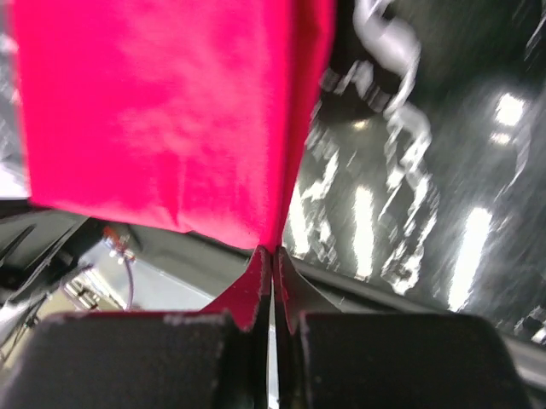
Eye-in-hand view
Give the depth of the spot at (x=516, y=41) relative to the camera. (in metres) approximately 0.119 metres
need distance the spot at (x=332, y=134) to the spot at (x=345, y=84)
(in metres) approximately 0.031 metres
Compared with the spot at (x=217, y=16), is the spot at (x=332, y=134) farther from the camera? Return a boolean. true
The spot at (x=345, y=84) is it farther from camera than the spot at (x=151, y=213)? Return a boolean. false
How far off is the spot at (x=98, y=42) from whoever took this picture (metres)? approximately 0.196 metres
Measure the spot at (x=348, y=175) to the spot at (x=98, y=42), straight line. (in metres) approximately 0.169 metres
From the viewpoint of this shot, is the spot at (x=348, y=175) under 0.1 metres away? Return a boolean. false
